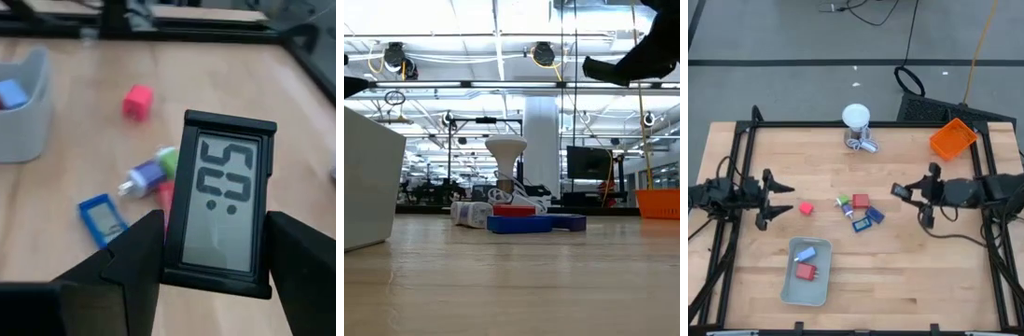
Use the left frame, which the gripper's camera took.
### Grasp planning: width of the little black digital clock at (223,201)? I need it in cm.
3.1 cm

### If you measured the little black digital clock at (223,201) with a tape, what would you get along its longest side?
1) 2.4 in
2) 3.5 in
1)

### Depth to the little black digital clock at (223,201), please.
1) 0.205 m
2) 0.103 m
2)

